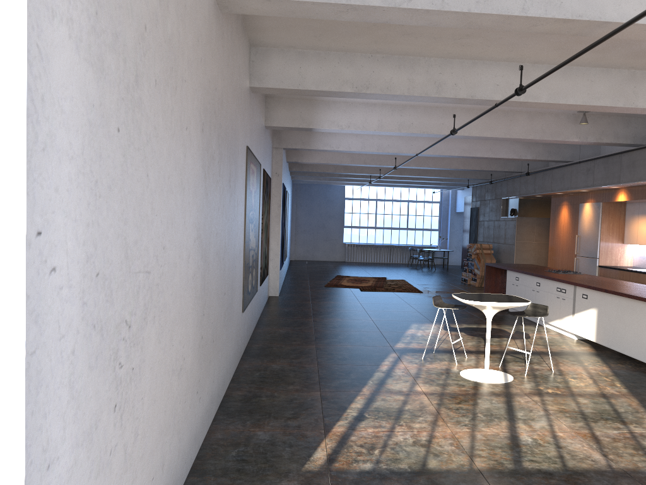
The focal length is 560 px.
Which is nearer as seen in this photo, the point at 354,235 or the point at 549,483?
the point at 549,483

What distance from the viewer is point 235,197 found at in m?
6.05

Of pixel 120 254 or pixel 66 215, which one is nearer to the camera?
pixel 66 215

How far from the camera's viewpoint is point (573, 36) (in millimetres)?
6339

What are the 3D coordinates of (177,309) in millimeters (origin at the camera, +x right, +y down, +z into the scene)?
(-1016, 330, 3355)

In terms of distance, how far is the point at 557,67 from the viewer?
5.34 m

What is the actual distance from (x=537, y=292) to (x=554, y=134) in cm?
298

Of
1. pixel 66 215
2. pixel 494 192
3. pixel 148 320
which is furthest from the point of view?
pixel 494 192

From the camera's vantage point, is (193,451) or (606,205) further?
(606,205)

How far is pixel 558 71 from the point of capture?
7.44 metres

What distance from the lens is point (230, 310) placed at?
5.92 metres

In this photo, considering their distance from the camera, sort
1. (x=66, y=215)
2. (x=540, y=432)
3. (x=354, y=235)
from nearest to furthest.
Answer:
(x=66, y=215), (x=540, y=432), (x=354, y=235)

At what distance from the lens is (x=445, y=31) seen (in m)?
6.32

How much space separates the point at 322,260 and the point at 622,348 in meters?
19.2

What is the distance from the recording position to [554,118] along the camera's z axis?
10.5 m

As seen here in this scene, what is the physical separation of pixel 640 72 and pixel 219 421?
6923mm

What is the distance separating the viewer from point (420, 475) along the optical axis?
3.96m

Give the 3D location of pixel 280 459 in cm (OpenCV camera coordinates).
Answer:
(-49, 152, 414)

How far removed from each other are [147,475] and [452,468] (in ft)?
7.36

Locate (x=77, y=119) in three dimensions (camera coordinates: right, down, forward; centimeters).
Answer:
(-87, -44, 180)

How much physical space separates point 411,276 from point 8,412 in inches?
720

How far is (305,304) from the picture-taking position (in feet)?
39.7

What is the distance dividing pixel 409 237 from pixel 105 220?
24904 millimetres
